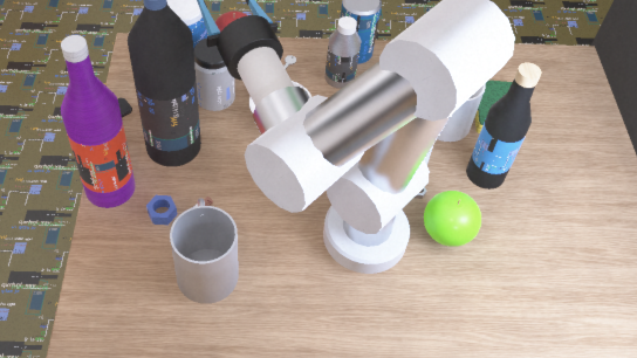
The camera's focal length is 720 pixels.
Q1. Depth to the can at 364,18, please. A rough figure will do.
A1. Close to 119 cm.

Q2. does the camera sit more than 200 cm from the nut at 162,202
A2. No

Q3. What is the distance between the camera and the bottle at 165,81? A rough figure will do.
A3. The bottle at 165,81 sits about 96 cm away.

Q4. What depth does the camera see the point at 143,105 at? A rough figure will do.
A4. That's 102 cm.

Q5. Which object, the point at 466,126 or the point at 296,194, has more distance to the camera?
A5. I think the point at 466,126.

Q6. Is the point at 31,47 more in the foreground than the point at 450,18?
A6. No

